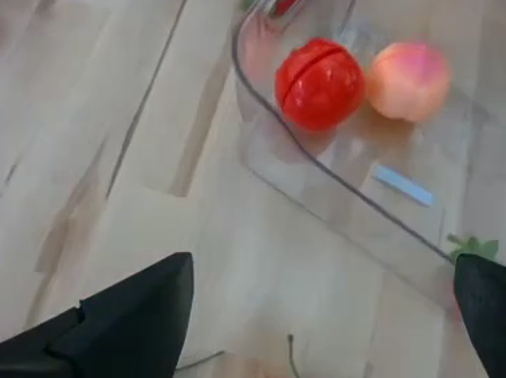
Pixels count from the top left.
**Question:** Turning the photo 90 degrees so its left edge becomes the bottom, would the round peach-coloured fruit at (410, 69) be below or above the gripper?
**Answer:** above

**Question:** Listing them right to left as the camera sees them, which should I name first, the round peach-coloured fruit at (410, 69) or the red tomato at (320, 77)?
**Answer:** the round peach-coloured fruit

